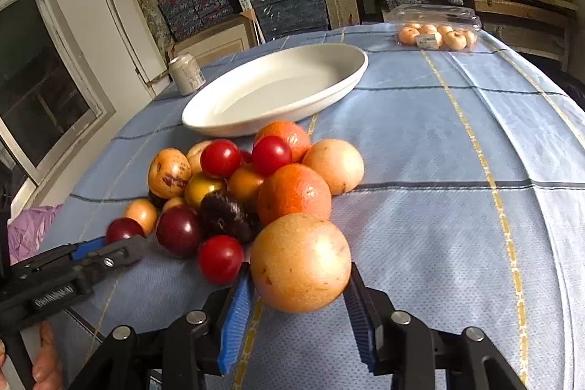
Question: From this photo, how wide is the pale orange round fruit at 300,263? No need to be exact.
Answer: 4cm

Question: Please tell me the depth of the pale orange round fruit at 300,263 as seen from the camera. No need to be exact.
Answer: 10cm

